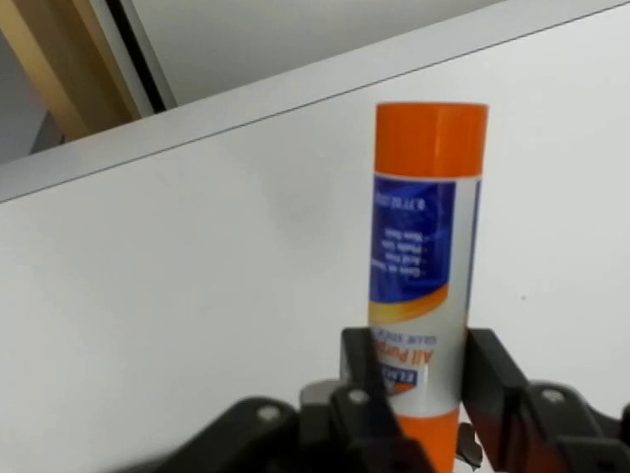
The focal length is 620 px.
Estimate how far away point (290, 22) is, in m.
0.35
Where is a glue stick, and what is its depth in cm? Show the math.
Location: (412, 239)
Opposite edges: (369, 290), (470, 294)
Size in the image = √((470 - 369)² + (294 - 290)²) = 101 px
Real size ≈ 2.5 cm
Depth = focal length × real size / size in the image = 620 × 2.5 / 101 = 15.3 cm
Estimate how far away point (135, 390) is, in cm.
35.5
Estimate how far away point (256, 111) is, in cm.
26.1
